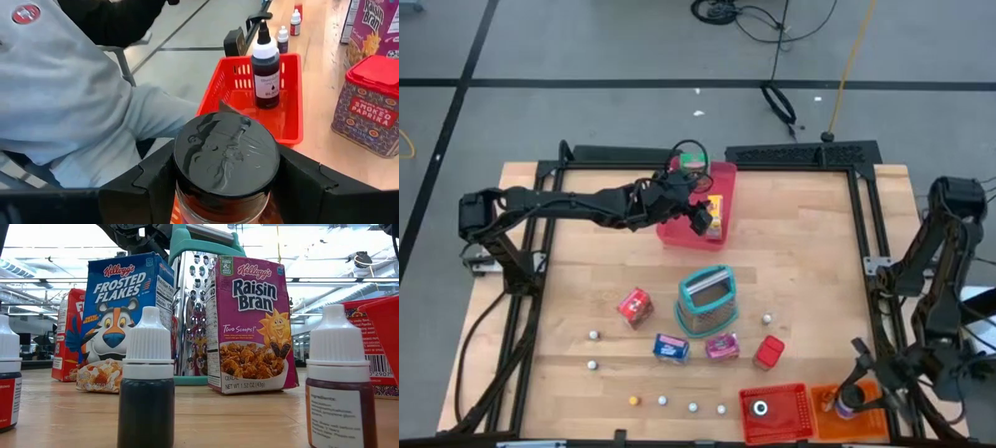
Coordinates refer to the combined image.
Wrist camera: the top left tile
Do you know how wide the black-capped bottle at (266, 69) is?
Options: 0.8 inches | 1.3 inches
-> 1.3 inches
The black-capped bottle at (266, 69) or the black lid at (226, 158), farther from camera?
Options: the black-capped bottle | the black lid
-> the black-capped bottle
